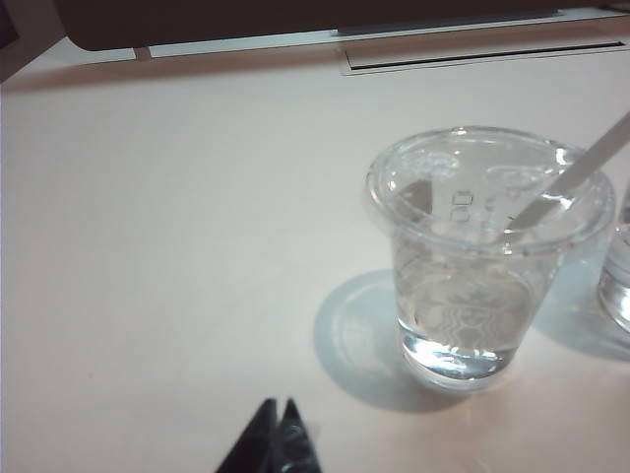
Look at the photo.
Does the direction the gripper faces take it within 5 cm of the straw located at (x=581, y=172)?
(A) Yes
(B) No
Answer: (B) No
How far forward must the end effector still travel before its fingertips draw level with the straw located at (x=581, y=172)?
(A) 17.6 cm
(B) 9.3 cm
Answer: (B) 9.3 cm
